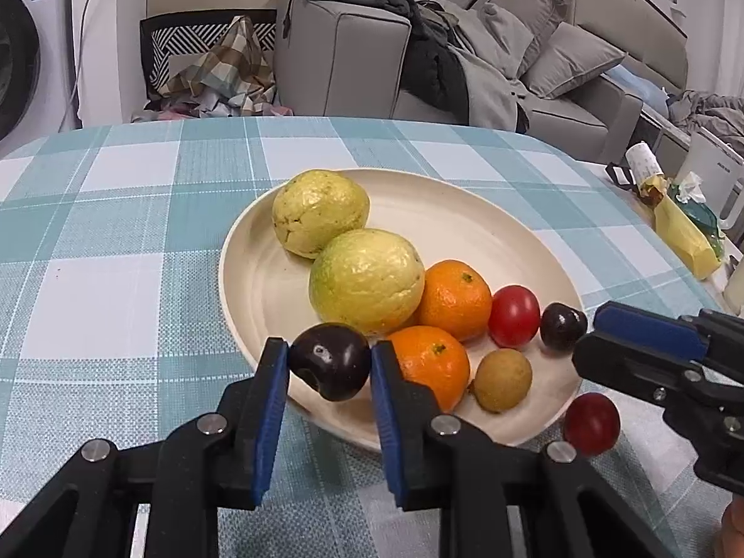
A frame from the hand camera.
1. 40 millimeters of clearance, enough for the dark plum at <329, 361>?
yes
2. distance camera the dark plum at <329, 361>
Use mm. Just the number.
111
